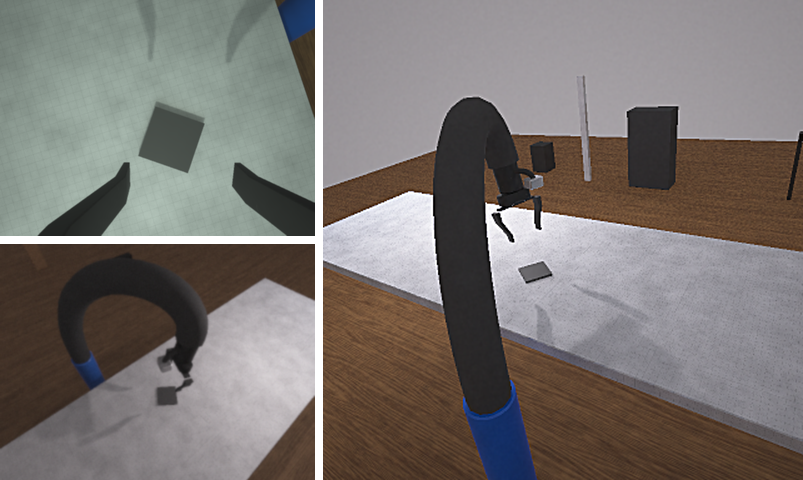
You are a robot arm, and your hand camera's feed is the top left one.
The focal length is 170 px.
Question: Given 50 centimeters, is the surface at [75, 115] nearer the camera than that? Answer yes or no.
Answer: Yes.

